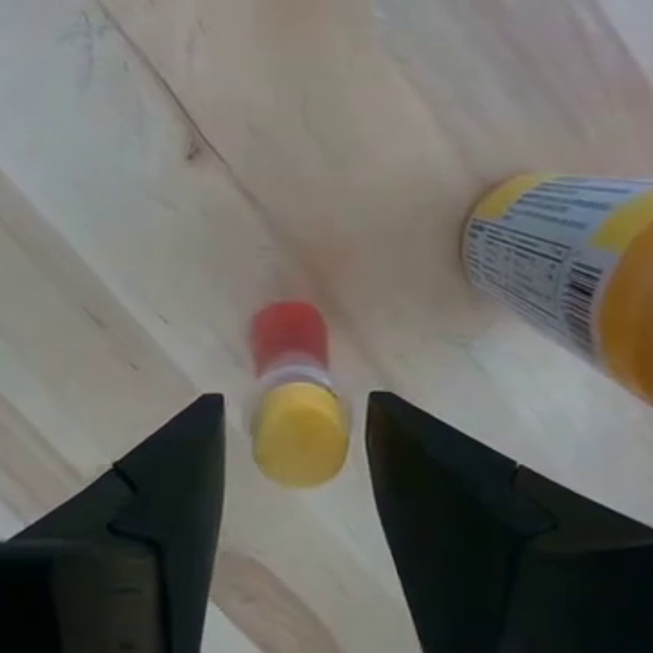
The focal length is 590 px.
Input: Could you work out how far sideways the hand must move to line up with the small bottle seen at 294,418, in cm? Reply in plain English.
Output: Should be 0.4cm left.
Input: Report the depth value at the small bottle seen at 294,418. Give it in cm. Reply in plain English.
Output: Its depth is about 9.7cm.
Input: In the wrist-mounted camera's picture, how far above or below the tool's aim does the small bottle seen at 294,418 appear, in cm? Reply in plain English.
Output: You need 0.7cm up.
